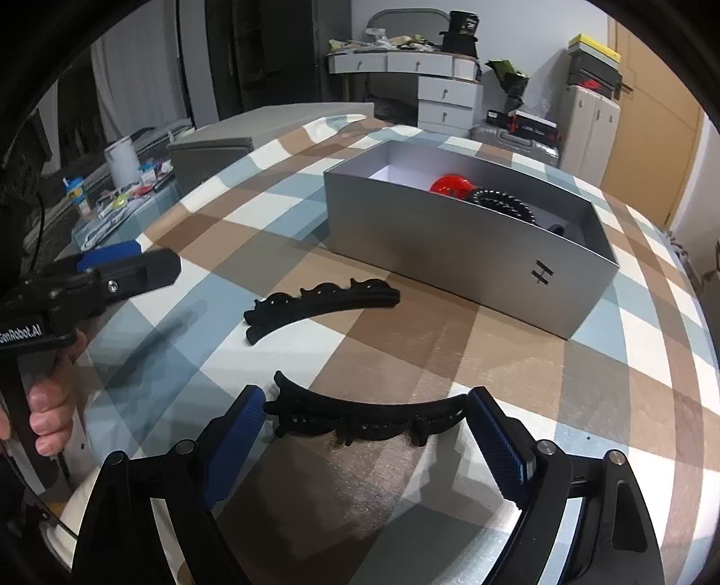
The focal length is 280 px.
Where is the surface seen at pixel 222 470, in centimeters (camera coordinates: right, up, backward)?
(-4.4, -4.8, -6.6)

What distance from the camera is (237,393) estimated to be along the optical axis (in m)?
0.130

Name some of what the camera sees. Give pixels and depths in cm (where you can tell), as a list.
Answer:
- grey box [450,250]: 15.2 cm
- black beaded bracelet [504,203]

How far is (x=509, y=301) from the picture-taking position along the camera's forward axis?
0.153 metres

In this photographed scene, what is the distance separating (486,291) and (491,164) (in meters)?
0.109

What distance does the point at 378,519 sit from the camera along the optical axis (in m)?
0.092

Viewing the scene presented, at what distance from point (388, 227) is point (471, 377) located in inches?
3.88

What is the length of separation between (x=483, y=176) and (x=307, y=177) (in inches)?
8.32

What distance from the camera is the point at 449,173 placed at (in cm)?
20.4

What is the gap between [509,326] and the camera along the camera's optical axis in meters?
0.156

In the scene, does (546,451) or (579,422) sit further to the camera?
(579,422)

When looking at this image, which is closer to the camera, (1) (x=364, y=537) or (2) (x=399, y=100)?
(1) (x=364, y=537)

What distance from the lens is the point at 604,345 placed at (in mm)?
142

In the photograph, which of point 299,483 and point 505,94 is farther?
point 505,94

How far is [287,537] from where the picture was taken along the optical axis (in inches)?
3.34

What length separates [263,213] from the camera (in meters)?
0.249

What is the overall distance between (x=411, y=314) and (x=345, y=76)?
6.699 feet

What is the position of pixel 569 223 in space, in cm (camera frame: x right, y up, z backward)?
(16.5, 7.3, -17.4)
